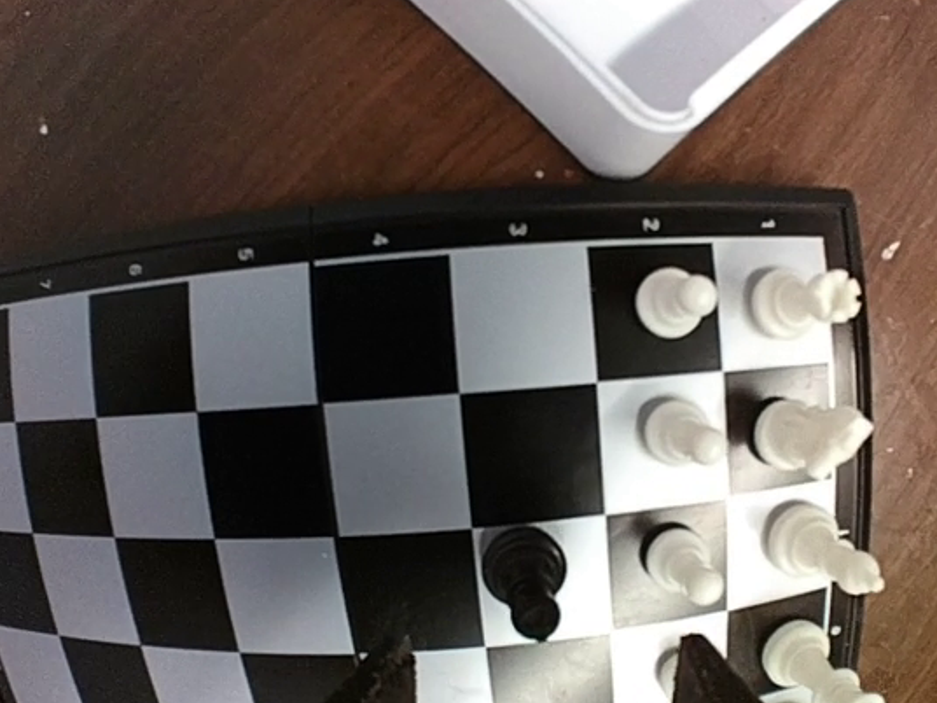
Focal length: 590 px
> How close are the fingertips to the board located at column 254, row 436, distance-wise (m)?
0.083
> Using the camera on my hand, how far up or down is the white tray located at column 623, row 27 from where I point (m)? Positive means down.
-0.111
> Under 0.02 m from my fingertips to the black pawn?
No
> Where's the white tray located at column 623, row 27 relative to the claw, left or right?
right
